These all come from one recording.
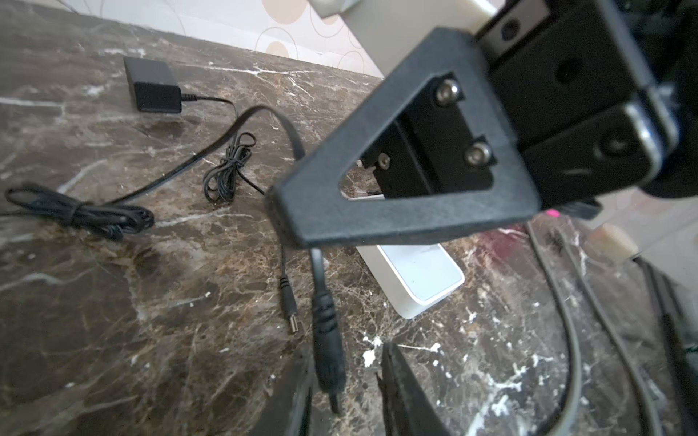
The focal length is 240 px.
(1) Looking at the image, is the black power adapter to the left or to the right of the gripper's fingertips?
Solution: left
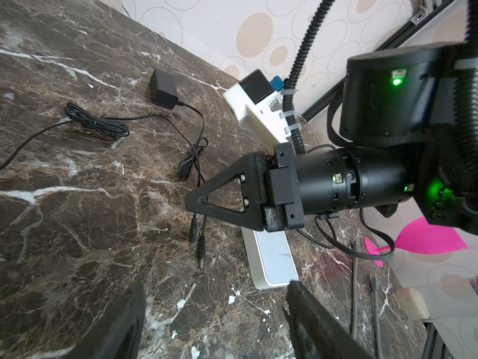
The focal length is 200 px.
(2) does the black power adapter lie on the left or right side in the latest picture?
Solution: left
